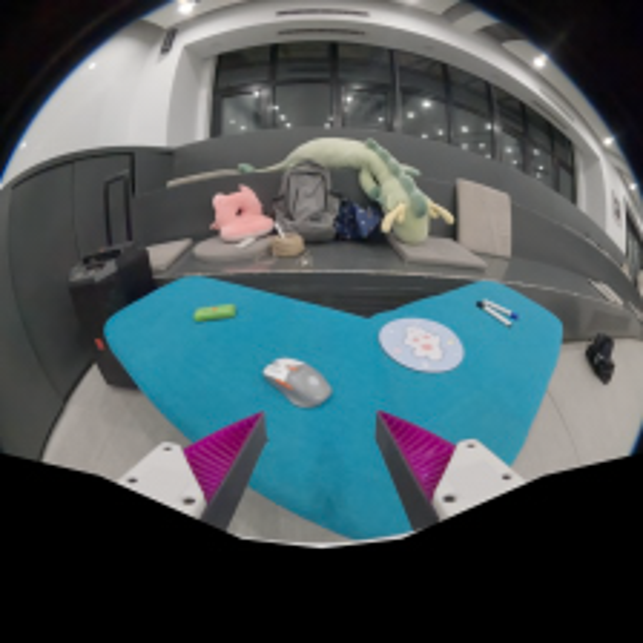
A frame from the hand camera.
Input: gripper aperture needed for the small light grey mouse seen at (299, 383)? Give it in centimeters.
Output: 5.7 cm
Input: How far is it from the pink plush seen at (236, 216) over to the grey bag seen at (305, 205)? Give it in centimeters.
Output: 38.2 cm
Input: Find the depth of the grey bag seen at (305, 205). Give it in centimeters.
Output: 116.7 cm
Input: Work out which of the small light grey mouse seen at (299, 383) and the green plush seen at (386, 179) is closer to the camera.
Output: the small light grey mouse
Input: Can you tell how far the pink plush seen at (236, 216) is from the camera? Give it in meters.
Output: 1.223 m
